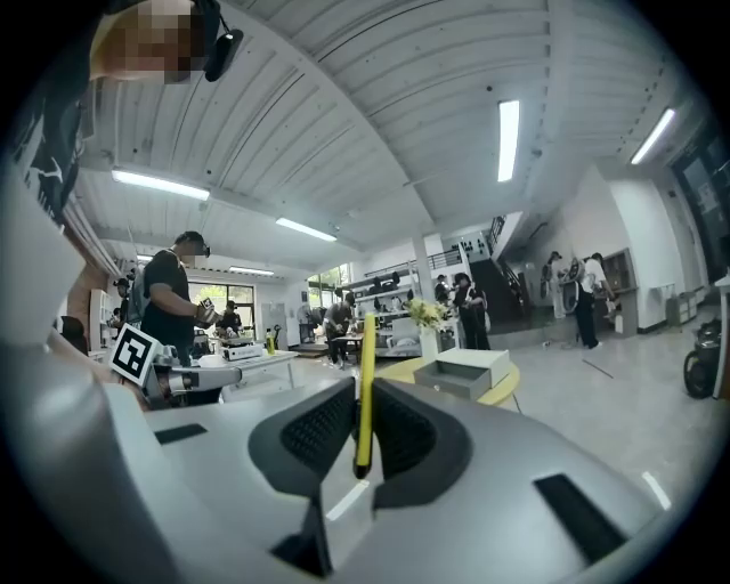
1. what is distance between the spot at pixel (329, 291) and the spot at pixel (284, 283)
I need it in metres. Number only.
1.837
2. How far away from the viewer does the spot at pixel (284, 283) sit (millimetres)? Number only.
6306
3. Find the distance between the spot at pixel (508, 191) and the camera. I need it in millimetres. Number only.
2553
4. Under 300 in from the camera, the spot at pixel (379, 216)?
Yes
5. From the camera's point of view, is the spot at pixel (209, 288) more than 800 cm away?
No
